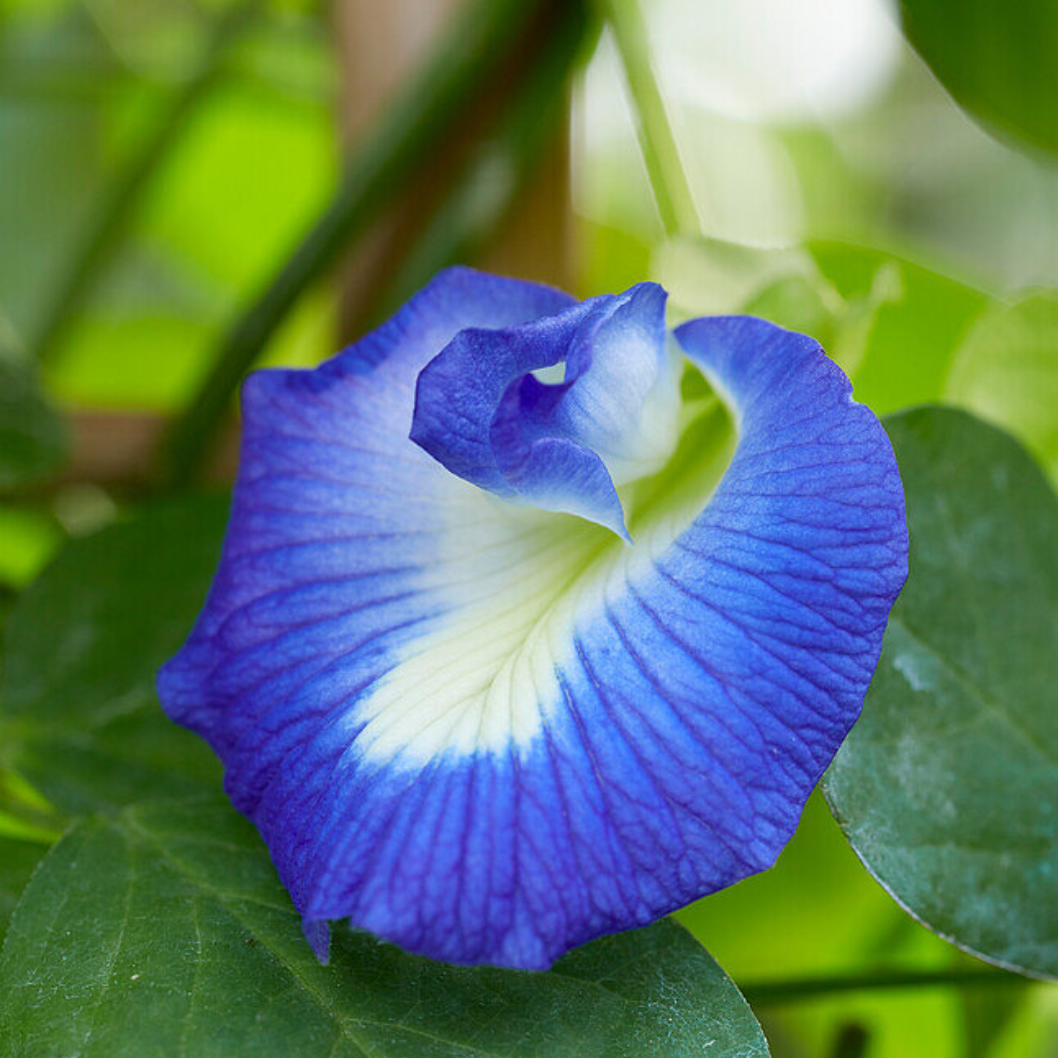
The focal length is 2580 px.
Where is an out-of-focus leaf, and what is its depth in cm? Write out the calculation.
Position in the image: (836, 307)
Opposite edges: (659, 253), (958, 343)
Apparent size = √((958 − 659)² + (343 − 253)²) = 312 px
Actual size ≈ 2.1 cm
Distance = focal length × actual size / apparent size = 2580 × 2.1 / 312 = 17.4 cm
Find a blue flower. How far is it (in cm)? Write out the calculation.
Position in the image: (538, 614)
Opposite edges: (251, 816), (852, 398)
Apparent size = √((852 − 251)² + (816 − 398)²) = 732 px
Actual size ≈ 4.1 cm
Distance = focal length × actual size / apparent size = 2580 × 4.1 / 732 = 14.5 cm
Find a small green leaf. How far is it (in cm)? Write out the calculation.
Position in the image: (107, 664)
Opposite edges: (56, 804), (164, 501)
Apparent size = √((164 − 56)² + (804 − 501)²) = 322 px
Actual size ≈ 2.2 cm
Distance = focal length × actual size / apparent size = 2580 × 2.2 / 322 = 17.6 cm
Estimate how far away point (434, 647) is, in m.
0.147
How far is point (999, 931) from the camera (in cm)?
15.4
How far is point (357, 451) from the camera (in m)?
0.151
